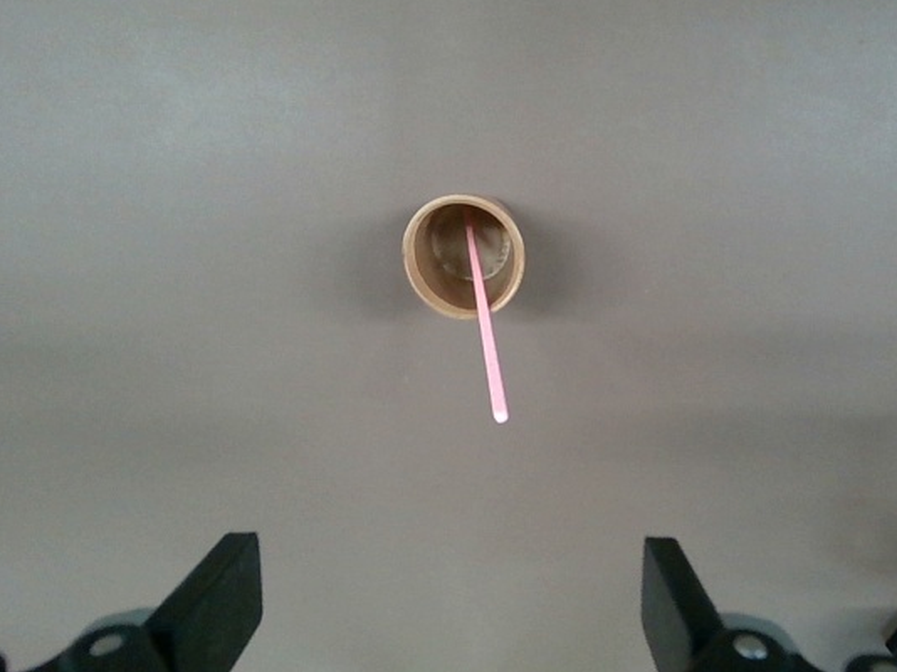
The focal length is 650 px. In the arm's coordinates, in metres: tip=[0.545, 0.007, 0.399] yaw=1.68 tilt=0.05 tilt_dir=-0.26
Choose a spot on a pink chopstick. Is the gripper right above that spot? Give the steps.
Pink chopstick: at (484, 303)
Going straight down, the gripper lands at: (492, 306)
Gap right in the image ≈ -0.003 m
Gap up in the image ≈ 0.022 m
Image right, in the arm's axes = (cos(yaw), sin(yaw)) = (cos(1.68), sin(1.68)) = (-0.109, 0.994)
Image up, in the arm's axes = (-sin(yaw), cos(yaw)) = (-0.994, -0.109)
Move = gap right × image right + gap up × image up = -0.003 × (-0.109, 0.994) + 0.022 × (-0.994, -0.109) = (-0.022, -0.005) m
Target = tip + move = (0.545, 0.007) + (-0.022, -0.005) = (0.523, 0.002) m
Length of the move = √((-0.022)² + (-0.005)²) = 0.023 m
Lined up (within 0.02 m)? 0.023 ≥ 0.02, so no
